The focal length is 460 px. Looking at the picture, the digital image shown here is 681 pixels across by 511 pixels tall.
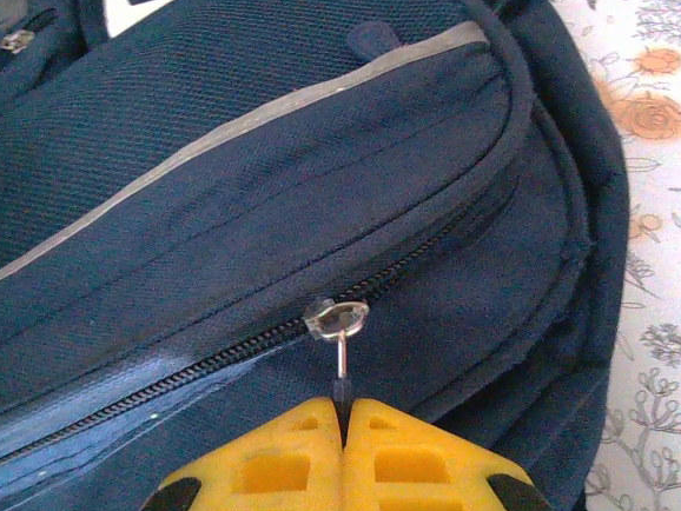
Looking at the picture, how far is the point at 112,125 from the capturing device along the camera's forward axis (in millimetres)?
145

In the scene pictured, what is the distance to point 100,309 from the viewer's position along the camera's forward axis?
11.7cm

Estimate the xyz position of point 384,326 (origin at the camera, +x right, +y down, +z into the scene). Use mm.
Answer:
(13, 21, 134)

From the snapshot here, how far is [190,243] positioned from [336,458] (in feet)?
0.235

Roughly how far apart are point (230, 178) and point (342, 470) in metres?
0.080

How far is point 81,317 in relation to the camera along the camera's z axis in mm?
117

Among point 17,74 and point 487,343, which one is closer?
point 487,343

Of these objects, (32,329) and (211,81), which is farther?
(211,81)

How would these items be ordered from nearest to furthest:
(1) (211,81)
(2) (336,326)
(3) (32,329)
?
(2) (336,326) → (3) (32,329) → (1) (211,81)

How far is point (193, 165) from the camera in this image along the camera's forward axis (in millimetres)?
120

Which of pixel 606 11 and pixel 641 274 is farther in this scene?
pixel 606 11

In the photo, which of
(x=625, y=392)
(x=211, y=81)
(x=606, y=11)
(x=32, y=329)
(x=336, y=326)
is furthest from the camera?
(x=606, y=11)

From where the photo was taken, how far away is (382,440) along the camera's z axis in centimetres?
7.3

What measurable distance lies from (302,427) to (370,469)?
0.018 m

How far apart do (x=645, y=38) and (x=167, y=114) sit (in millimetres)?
268

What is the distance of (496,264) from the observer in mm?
162

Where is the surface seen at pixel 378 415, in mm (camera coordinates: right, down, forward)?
(7, 28, 82)

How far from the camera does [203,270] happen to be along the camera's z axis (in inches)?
4.51

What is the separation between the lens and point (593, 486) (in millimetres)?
183

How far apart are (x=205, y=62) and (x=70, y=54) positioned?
0.100 meters

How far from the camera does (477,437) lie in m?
0.152

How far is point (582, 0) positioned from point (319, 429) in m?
0.311

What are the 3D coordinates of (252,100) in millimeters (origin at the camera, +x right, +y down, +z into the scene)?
(-27, -47, 138)
